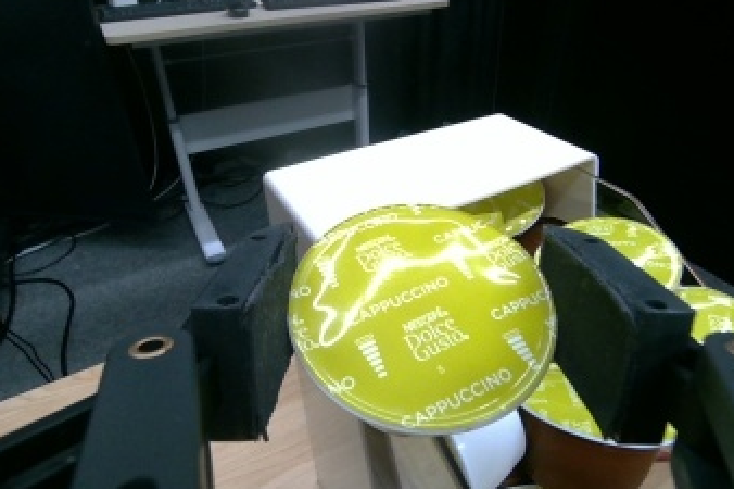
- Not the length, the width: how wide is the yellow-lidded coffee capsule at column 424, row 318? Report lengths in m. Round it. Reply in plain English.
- 0.05 m
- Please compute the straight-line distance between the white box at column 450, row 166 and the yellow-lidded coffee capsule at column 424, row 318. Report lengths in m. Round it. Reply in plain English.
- Somewhere around 0.13 m.
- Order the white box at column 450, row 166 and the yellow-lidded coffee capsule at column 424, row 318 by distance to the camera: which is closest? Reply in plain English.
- It's the yellow-lidded coffee capsule.
